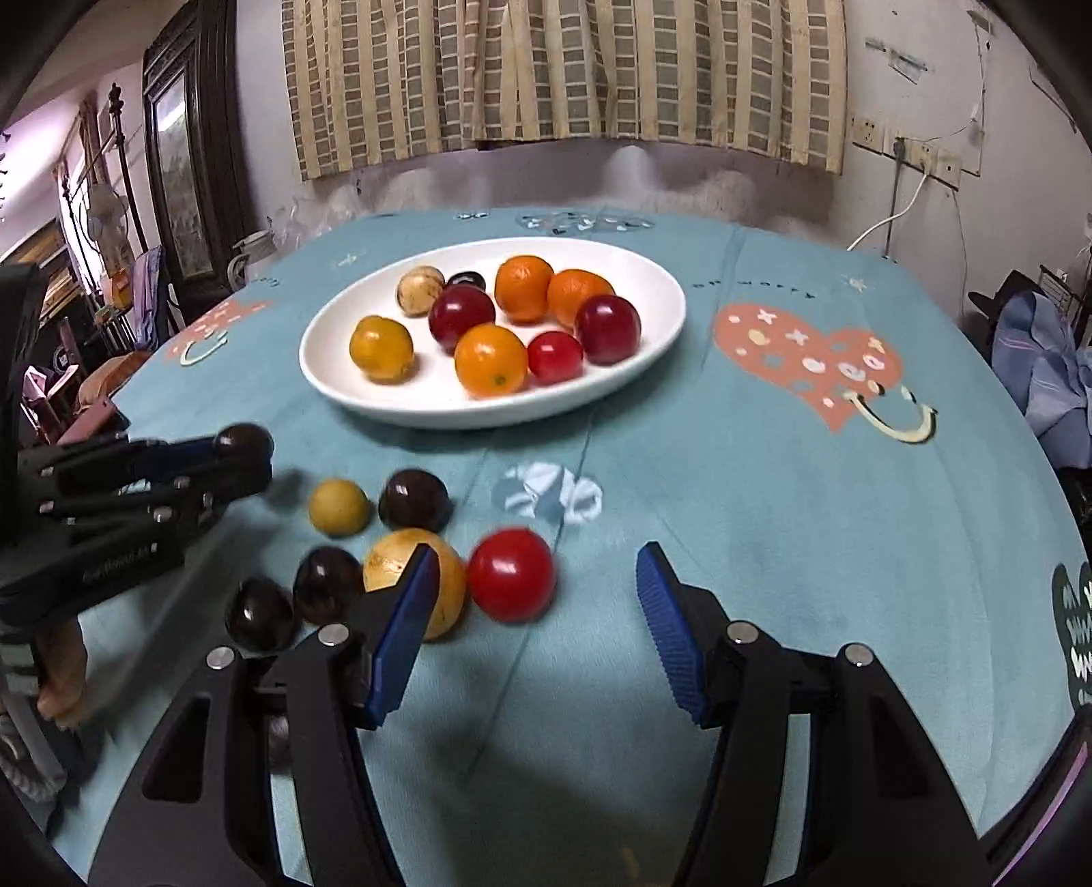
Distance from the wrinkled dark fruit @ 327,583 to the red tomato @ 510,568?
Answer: Looks like 6.7 cm.
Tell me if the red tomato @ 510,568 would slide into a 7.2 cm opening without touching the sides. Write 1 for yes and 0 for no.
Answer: 1
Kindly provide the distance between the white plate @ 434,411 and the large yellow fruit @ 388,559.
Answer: About 6.9 cm.
